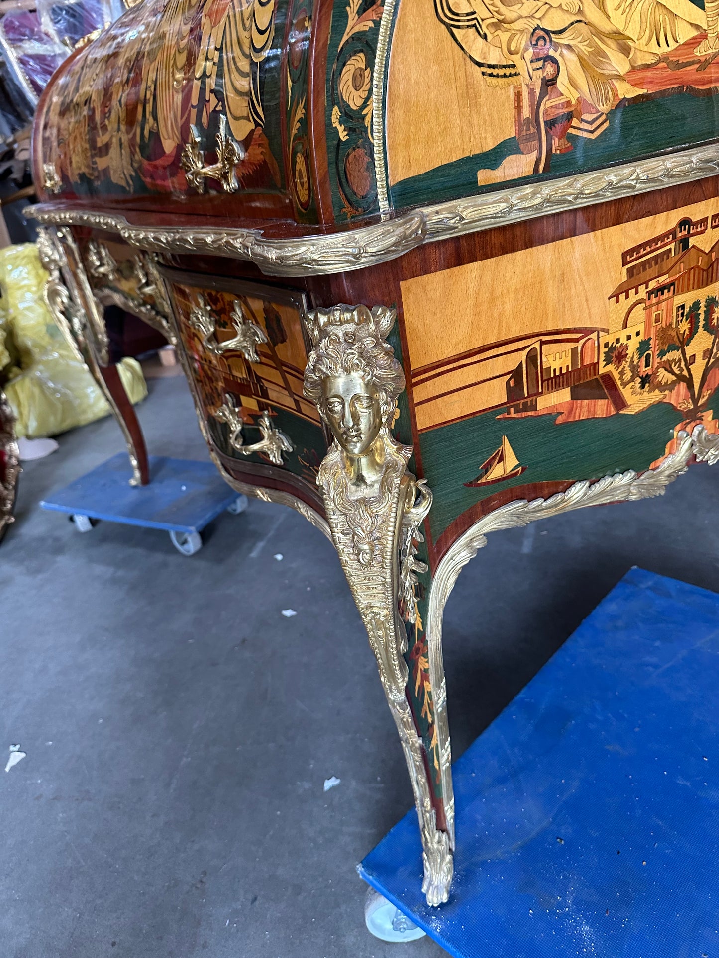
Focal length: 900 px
the blue protective mat seen at <150, 502> vs the cabriole leg seen at <381, 540> bigger: The cabriole leg.
estimated depth of the blue protective mat seen at <150, 502>: 244.7 centimetres.
the drawer front seen at <249, 369> camera range: 119.9 centimetres.
depth reading for the cabriole leg seen at <381, 540>: 98.9 centimetres.
